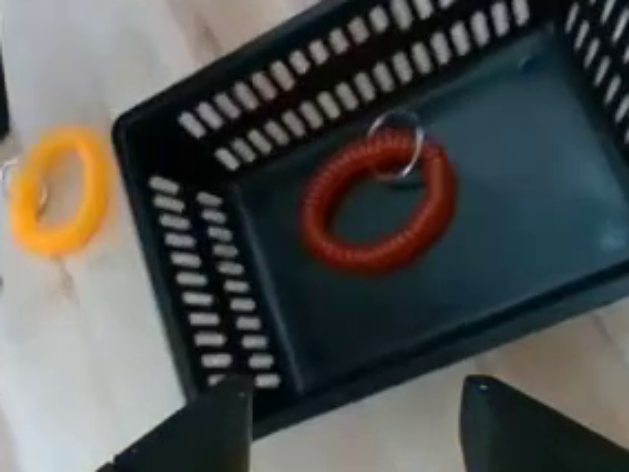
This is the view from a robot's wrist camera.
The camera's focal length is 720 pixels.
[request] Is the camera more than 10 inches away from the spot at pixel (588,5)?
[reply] No
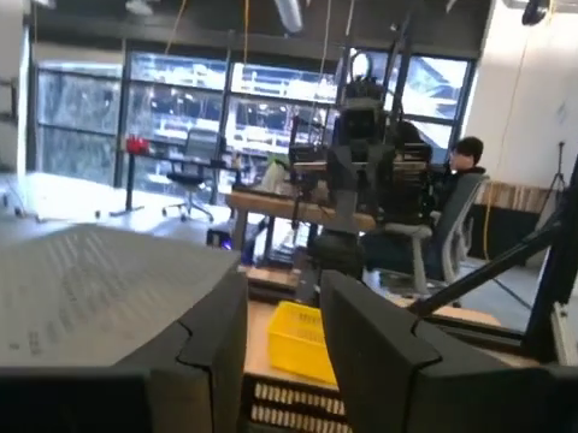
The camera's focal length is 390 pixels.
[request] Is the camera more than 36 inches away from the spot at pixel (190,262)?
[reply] No
